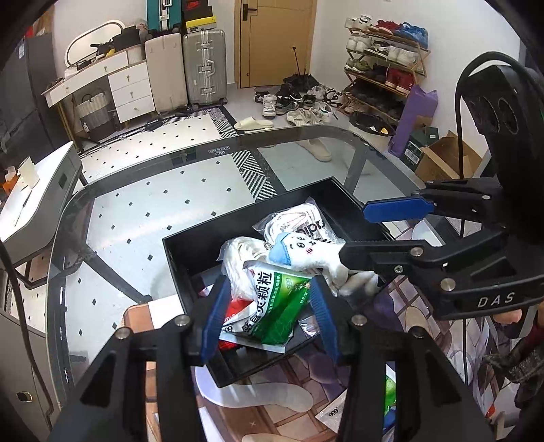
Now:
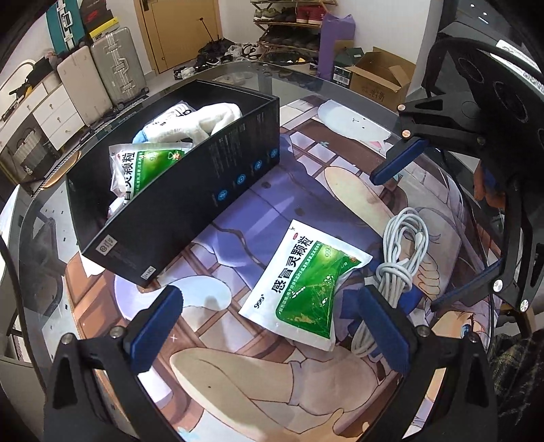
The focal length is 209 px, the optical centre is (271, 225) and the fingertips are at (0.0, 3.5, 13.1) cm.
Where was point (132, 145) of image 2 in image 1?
[269, 262]
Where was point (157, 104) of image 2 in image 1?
[287, 196]
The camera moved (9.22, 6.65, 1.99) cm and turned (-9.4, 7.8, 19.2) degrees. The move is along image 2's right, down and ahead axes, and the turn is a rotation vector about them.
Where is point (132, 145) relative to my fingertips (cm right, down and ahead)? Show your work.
In image 1: (269, 262)
Lens distortion: too large to triangulate
Depth ~ 12.4 cm
Right of the camera ~ -10.5 cm
Down from the camera ~ -6.1 cm
Offset = (right, down, depth) - fingertips = (-10.5, -6.1, 12.4) - (0.0, 3.5, 13.1) = (-10.5, -9.6, -0.7) cm
Is that point where the fingertips would close? no
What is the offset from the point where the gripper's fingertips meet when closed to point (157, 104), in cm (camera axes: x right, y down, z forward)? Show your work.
In image 1: (287, 196)
Lens distortion: too large to triangulate
Depth ~ 16.3 cm
Right of the camera ~ -11.6 cm
Down from the camera ~ -12.3 cm
Offset = (right, down, depth) - fingertips = (-11.6, -12.3, 16.3) - (0.0, 3.5, 13.1) = (-11.6, -15.8, 3.2) cm
Is that point where the fingertips would close? no
